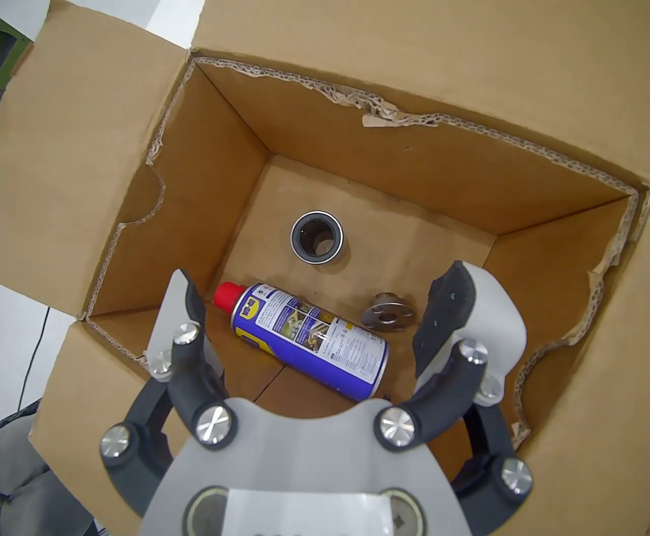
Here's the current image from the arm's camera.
What's the minimum gripper opening that fits around the spray can (m)? 0.062 m
From where this photo was taken, how far away is the box @ column 468, row 131 (m)? 0.125 m
Actual length of the spray can, please. In m, please. 0.196 m
